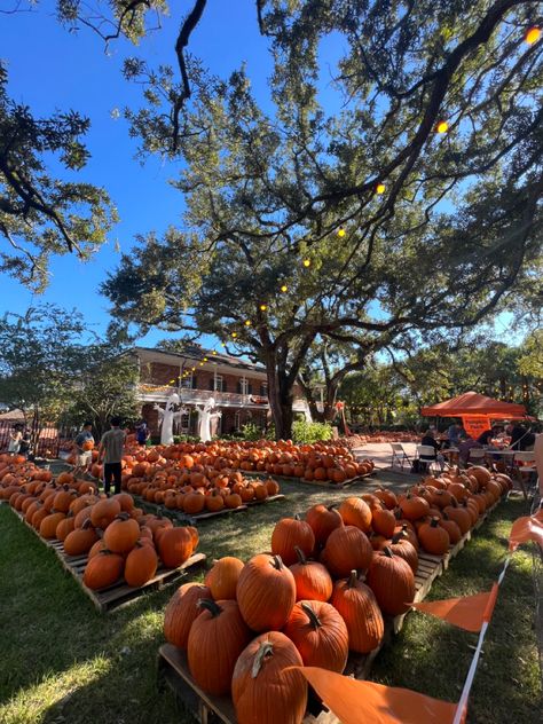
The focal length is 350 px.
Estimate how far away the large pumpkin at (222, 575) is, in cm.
240.6
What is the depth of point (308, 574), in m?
2.38
